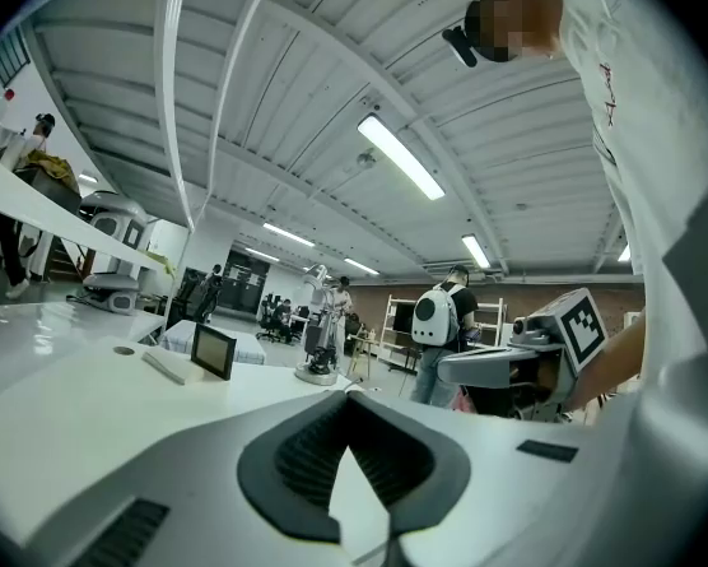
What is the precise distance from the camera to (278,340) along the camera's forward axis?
4.470 m

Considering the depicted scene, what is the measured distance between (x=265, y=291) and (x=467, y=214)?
4.520 meters

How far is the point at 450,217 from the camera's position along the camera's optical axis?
2.891m

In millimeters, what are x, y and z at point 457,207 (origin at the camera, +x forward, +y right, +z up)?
(2604, 1550, 1146)

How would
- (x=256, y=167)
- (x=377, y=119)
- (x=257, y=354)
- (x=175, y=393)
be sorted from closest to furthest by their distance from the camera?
(x=175, y=393) < (x=257, y=354) < (x=377, y=119) < (x=256, y=167)

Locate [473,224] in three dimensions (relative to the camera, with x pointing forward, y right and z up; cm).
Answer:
(287.1, 197.3, 98.1)

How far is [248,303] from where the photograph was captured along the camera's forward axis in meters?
4.461

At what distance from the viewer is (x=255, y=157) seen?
88.37 inches

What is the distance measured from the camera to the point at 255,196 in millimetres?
3369

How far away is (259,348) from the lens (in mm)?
1167

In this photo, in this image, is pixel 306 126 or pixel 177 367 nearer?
pixel 177 367

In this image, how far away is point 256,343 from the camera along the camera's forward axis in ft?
4.230

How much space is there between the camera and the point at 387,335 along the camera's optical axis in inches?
191.64

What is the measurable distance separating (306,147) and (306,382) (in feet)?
8.527

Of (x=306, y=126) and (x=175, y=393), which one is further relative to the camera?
(x=306, y=126)

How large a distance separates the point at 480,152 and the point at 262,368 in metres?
2.621

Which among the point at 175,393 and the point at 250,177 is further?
the point at 250,177

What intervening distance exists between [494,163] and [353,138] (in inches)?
63.61

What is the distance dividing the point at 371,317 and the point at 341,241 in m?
2.143

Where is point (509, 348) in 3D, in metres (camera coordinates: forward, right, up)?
(0.188, 0.187, -0.075)

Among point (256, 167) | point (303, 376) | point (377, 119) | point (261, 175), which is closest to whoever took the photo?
point (303, 376)

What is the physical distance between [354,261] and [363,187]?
2.360 meters

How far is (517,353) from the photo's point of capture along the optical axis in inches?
5.91
